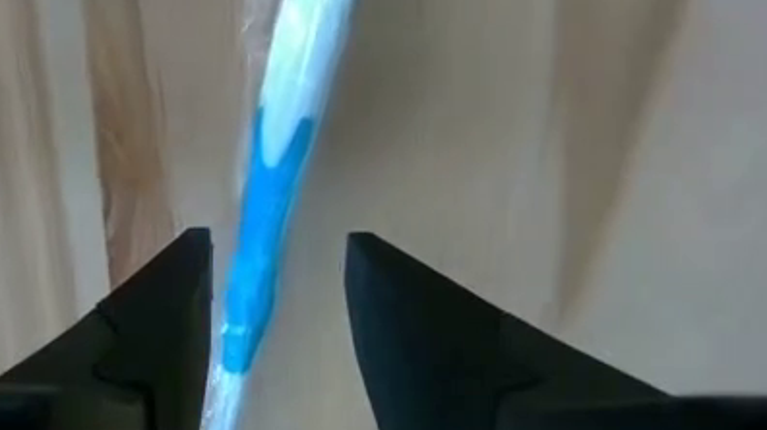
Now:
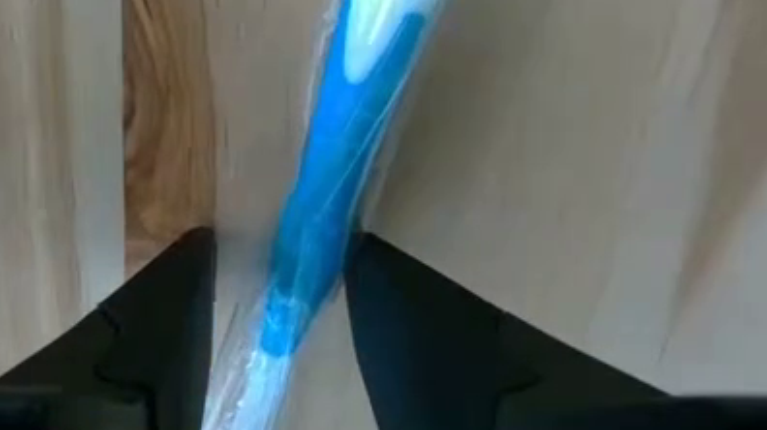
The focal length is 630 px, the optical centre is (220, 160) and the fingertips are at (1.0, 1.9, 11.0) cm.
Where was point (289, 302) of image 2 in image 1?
[240, 329]
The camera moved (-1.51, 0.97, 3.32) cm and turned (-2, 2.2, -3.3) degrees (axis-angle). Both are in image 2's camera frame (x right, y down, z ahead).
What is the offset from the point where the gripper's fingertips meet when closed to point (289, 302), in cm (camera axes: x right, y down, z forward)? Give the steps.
Match in image 1: (240, 329)
Lens distortion: small
With the camera's turn undone = (240, 329) rotated by (2, -2.2, 3.3) degrees = (207, 306)
Disparity in x = 207 - 289 = -82 px
Pixels from centre = 207 - 220 = -13 px
Depth = (focal length * move right - pixels from centre * move ahead) / disparity = (630 * (-1.51) - (-13) * 3.32) / (-82) = (-951.3 - (-43.16)) / (-82) = -908.14 / (-82) = 11.1 cm
Right of the camera = (x - centre x) * depth / focal length = (289 - 220) * 11.1 / 630 = 1.2 cm
Down from the camera = (y - centre y) * depth / focal length = (302 - 160) * 11.1 / 630 = 2.5 cm
From the fingertips = (right, down, depth) - fingertips = (1.2, 2.5, 11.1) - (1.0, 1.9, 11.0) = (0.2, 0.6, 0.1) cm
Between the fingers? yes
